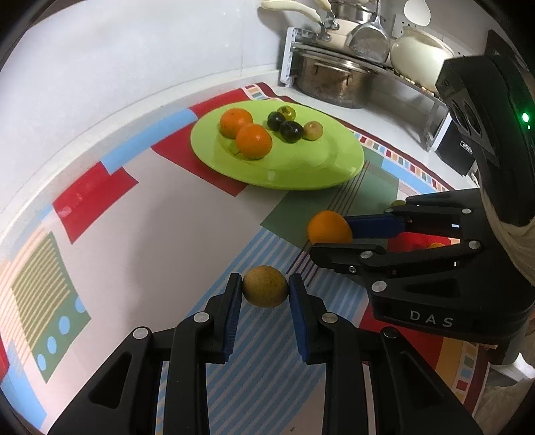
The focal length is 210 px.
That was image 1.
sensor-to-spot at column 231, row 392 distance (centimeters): 9.8
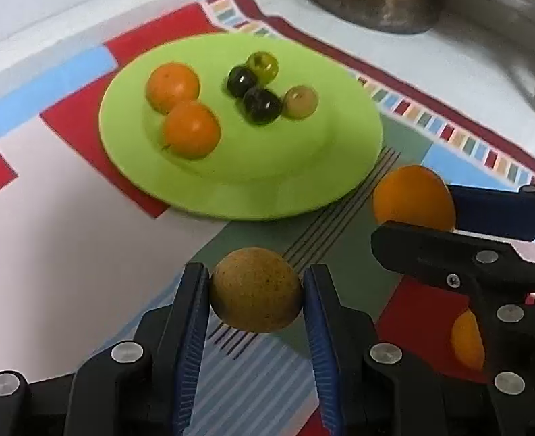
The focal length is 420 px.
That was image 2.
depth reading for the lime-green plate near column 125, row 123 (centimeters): 28.9
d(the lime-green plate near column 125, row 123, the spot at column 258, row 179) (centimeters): 10.7
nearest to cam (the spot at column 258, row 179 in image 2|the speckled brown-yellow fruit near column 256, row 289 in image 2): speckled brown-yellow fruit near column 256, row 289 in image 2
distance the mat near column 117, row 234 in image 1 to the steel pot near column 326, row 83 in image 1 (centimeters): 46.2
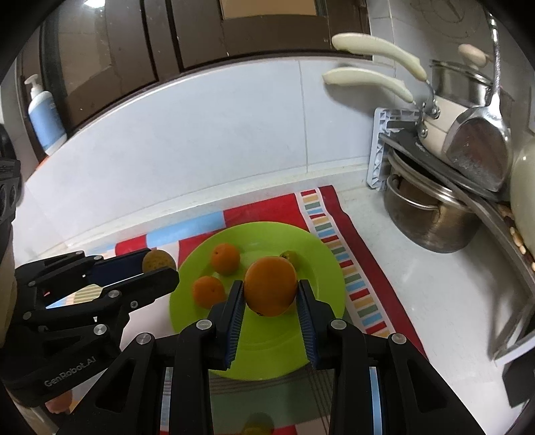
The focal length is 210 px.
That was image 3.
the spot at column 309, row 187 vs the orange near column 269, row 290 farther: spot at column 309, row 187
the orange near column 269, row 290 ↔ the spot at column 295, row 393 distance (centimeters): 15.0
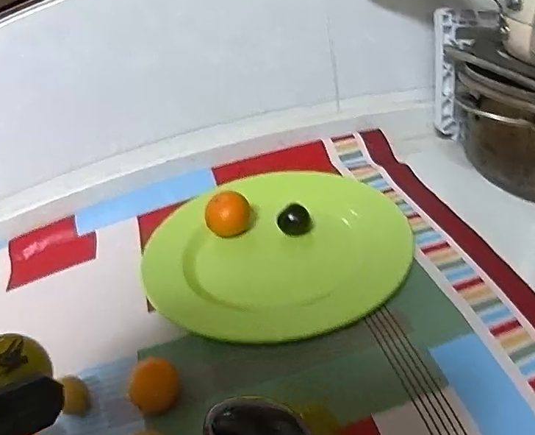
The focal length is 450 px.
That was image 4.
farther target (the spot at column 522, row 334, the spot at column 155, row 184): spot at column 155, row 184
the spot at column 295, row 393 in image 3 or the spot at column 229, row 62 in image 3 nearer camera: spot at column 295, row 393 in image 3
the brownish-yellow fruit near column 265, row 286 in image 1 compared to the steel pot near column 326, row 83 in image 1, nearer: brownish-yellow fruit
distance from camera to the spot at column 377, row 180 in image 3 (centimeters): 34.6
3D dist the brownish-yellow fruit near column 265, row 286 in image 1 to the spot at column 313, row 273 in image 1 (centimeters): 5.6
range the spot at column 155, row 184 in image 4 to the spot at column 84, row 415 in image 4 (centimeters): 27.5
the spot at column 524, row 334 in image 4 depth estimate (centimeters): 27.1
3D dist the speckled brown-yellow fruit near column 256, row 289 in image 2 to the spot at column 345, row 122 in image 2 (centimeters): 24.2
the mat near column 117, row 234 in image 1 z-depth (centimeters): 15.5
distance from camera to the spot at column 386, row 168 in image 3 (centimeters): 32.7
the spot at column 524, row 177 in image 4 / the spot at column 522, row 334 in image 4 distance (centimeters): 19.1
